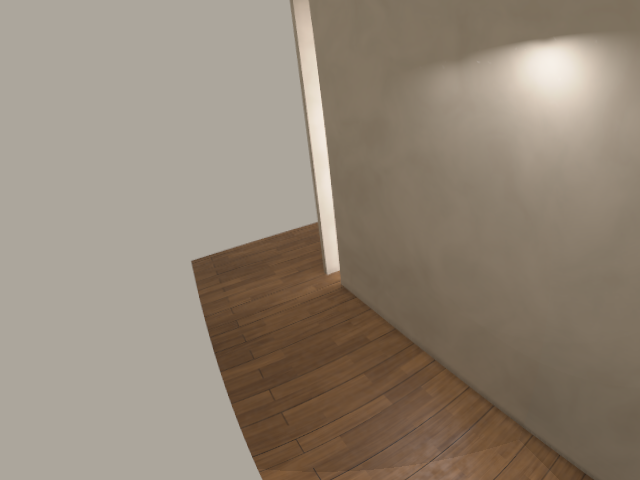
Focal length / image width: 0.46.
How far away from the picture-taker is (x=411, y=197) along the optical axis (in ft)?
4.896

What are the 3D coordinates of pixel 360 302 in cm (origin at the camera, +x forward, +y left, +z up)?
(233.0, -32.7, -50.4)

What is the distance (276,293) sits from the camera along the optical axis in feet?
8.499

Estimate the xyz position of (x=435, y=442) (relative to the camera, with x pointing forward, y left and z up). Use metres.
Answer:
(1.146, -0.573, -1.005)

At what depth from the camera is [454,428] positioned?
1192 millimetres

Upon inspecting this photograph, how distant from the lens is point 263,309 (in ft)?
7.833

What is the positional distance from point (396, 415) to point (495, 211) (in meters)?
1.135

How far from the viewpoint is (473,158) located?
1.070 m

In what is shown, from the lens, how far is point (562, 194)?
0.760 meters

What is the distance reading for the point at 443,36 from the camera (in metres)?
0.952

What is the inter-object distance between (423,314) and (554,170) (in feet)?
3.764

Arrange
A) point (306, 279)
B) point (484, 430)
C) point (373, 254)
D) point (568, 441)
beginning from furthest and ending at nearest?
point (306, 279) > point (373, 254) > point (484, 430) > point (568, 441)

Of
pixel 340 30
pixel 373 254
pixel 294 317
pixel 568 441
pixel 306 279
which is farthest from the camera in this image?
pixel 306 279

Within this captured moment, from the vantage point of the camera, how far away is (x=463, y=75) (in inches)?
37.73

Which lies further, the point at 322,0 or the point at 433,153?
the point at 322,0

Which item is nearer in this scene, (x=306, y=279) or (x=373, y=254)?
(x=373, y=254)

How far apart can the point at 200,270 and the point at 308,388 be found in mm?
2092

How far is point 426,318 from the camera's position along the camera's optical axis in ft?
5.410

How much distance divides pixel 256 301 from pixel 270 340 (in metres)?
0.548

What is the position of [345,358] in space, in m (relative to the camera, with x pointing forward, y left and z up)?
(1.796, -0.165, -0.765)

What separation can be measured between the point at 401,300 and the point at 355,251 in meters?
0.546

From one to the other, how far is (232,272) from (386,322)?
5.708 feet

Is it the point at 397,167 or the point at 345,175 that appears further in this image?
the point at 345,175
